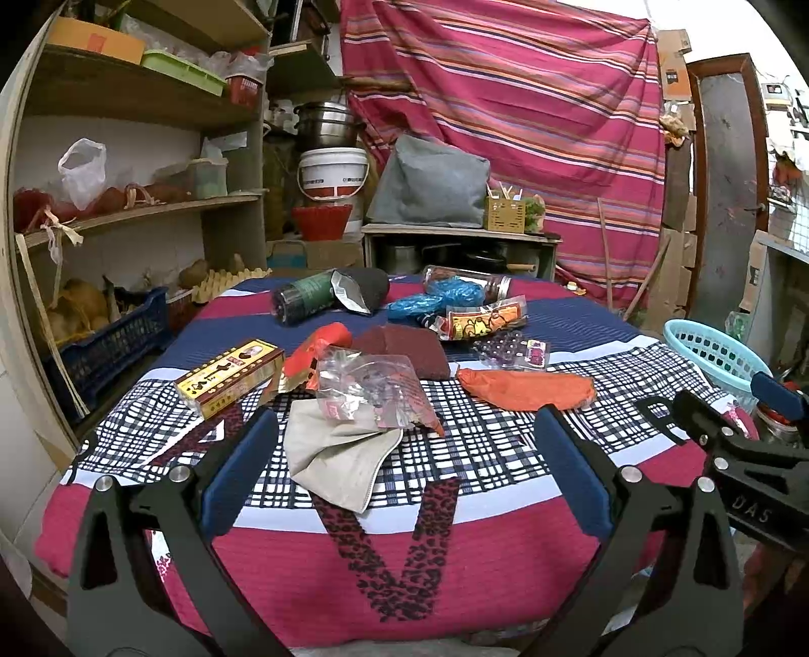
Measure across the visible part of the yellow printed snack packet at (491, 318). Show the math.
Physical span ≈ 11.7 cm
Endpoints: (432, 329), (526, 313)
Span in the image = √((526 - 432)² + (329 - 313)²) = 95 px
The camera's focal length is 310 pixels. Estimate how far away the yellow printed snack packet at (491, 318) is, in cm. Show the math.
Distance from the camera = focal length · physical span / span in the image = 310 · 11.7 / 95 = 38.2 cm
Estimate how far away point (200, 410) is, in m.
0.231
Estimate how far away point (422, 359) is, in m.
0.328
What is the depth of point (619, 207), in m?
1.406
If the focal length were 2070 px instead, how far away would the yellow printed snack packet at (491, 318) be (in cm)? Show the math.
Distance from the camera = focal length · physical span / span in the image = 2070 · 11.7 / 95 = 254.9 cm
